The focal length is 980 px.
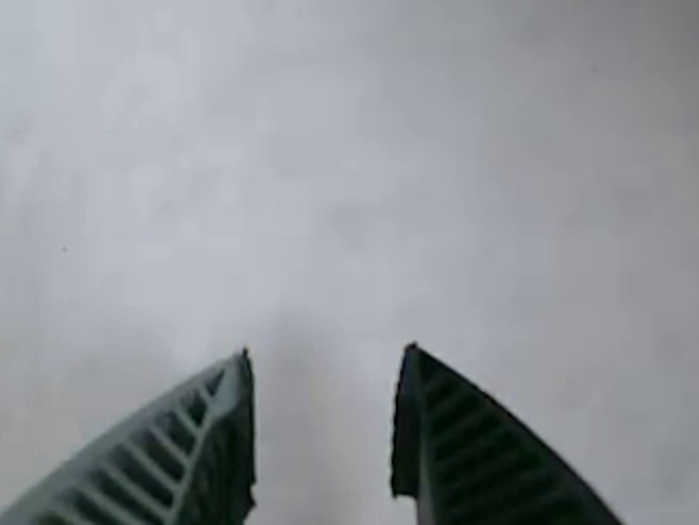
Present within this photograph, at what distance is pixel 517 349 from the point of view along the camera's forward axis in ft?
0.480

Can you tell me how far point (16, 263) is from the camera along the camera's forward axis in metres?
0.161

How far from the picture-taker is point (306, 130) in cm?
15.5

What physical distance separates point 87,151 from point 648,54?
0.091 m

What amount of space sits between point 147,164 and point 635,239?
7.7cm

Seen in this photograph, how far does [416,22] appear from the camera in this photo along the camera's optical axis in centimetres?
15.5

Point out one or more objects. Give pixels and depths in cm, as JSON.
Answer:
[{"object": "table", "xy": [265, 9], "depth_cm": 15.9}]

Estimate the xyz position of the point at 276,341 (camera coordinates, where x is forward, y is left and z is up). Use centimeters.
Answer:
(15.2, 1.1, -1.2)

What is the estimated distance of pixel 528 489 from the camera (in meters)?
0.105

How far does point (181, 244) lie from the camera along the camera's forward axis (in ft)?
0.513

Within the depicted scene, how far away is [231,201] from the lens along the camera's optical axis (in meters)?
0.156

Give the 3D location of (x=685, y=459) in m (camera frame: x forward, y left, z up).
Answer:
(0.141, -0.046, -0.027)

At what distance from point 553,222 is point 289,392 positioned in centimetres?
4.7

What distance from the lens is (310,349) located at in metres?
0.151

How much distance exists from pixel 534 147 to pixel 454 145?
0.012 m
